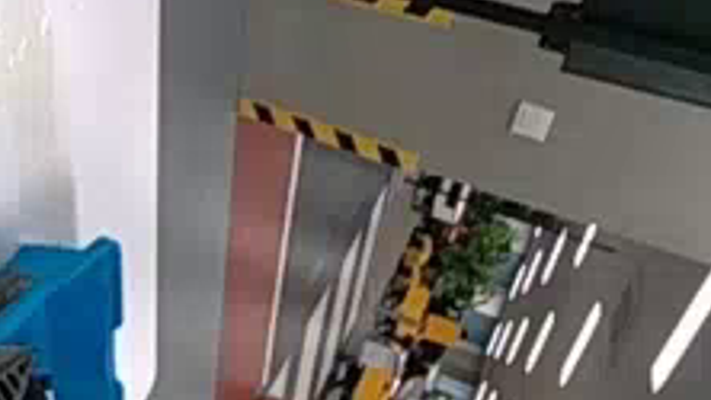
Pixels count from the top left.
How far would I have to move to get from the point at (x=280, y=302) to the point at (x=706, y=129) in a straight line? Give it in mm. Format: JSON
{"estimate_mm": 3113}
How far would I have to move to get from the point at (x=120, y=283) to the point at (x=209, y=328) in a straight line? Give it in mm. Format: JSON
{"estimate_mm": 3094}
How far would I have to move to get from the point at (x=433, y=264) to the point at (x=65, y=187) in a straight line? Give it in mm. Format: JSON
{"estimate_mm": 9672}
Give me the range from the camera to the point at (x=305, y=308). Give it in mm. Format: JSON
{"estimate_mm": 5629}
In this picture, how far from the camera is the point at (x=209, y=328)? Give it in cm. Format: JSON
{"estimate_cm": 359.4}
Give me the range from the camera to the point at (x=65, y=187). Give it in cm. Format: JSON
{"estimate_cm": 60.4}
